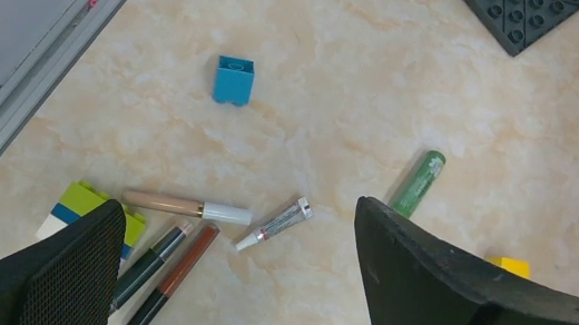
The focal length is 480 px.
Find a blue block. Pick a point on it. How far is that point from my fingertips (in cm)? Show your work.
Where the fingertips would meet: at (239, 209), depth ~ 14.9 cm
Blue block: at (232, 80), depth ~ 40.4 cm
Ahead = object depth - fingertip depth = 40.4 - 14.9 = 25.5 cm
Right of the fingertips ~ -0.6 cm
Down from the fingertips ~ -7.5 cm
Straight-line distance = sqrt(ahead**2 + right**2 + down**2) = sqrt(25.5**2 + (-0.6)**2 + (-7.5)**2) = 26.6 cm
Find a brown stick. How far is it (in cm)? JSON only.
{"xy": [189, 258], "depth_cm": 37.6}
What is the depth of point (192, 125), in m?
0.42
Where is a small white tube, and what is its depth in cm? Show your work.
Location: (275, 224)
Edge pixels: (234, 244), (309, 206)
Apparent size = sqrt((309 - 234)**2 + (244 - 206)**2) = 84 px
True size ~ 6.9 cm
Distance from the camera = focal length * true size / apparent size = 480 * 6.9 / 84 = 39.4 cm
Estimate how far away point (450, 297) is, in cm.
8.3
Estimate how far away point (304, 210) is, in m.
0.40
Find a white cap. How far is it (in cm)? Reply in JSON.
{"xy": [227, 214], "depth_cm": 38.7}
